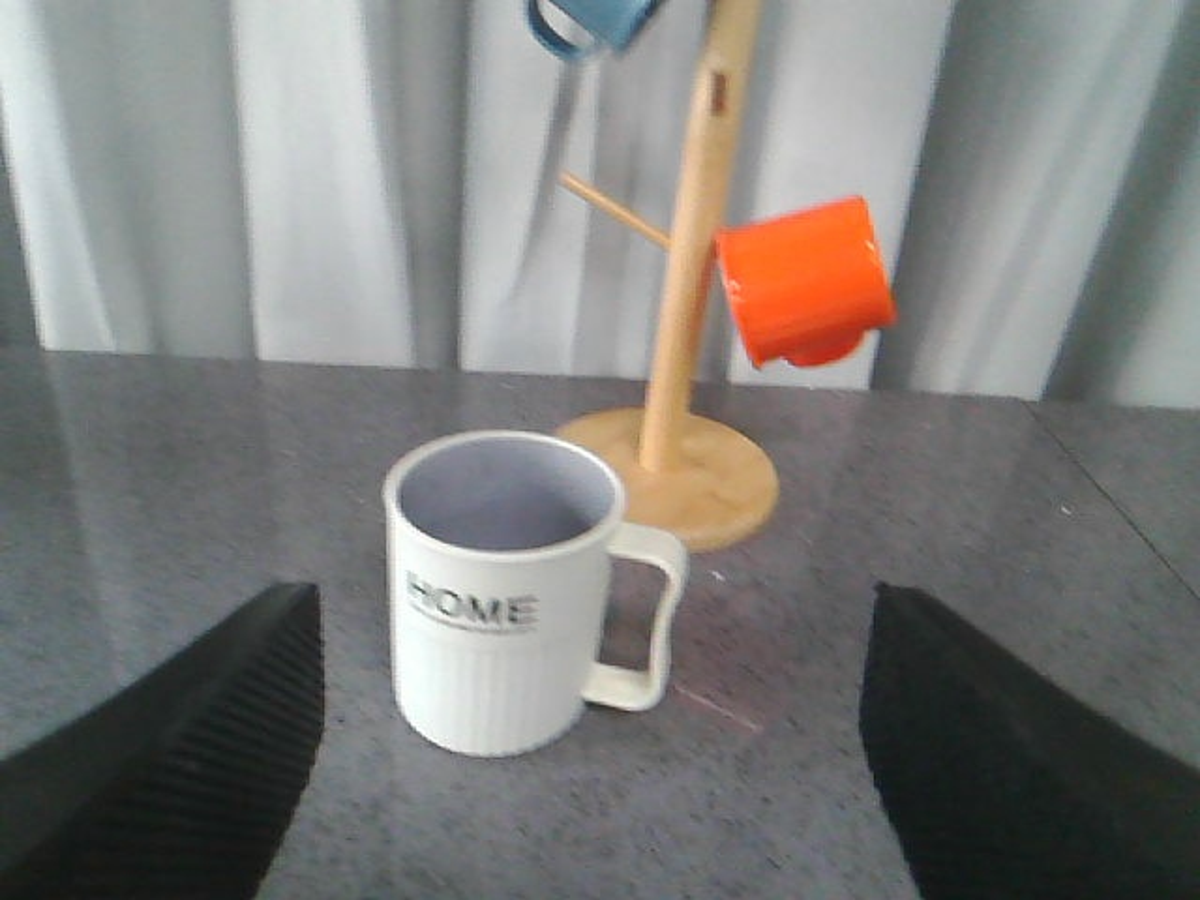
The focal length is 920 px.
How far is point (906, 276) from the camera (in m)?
0.614
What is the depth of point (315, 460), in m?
0.509
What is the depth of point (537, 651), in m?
0.317
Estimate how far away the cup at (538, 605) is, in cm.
34.8
